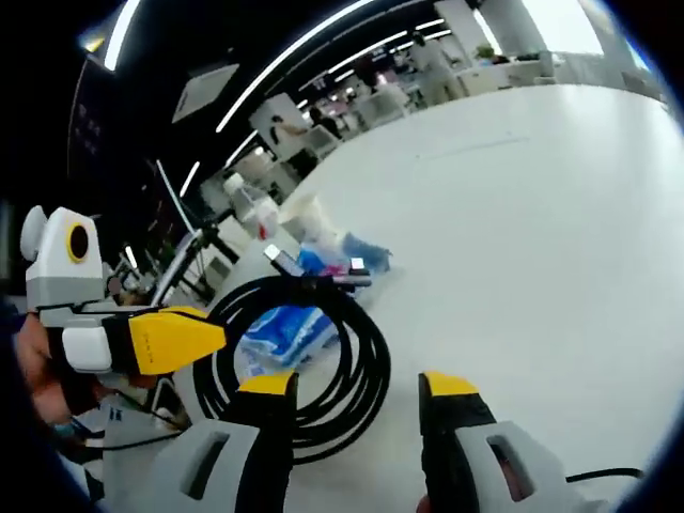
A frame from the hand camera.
Can you estimate how far the surface at (525, 401) is from the surface at (326, 322)?
A) 0.40 m B) 0.19 m C) 0.27 m D) 0.58 m
-> B) 0.19 m
Estimate depth: the surface at (350, 397).
A) 0.28 m B) 0.16 m
-> B) 0.16 m
Could you check if the surface at (230, 155) is closer to the camera than 6 m?
A) No B) Yes
-> B) Yes
What distance separates the surface at (492, 154) from the camera?
A) 0.59 m B) 0.28 m
-> B) 0.28 m
The surface at (326, 322) farther than the surface at (428, 382) by?
A) 0.21 m B) 0.14 m
-> B) 0.14 m
What's the camera's distance to the surface at (265, 183)?
A) 17.56 m B) 37.22 m C) 8.29 m D) 3.91 m
-> D) 3.91 m
Looking at this photo, what's the depth of the surface at (525, 401)?
A) 0.09 m B) 0.14 m
-> A) 0.09 m
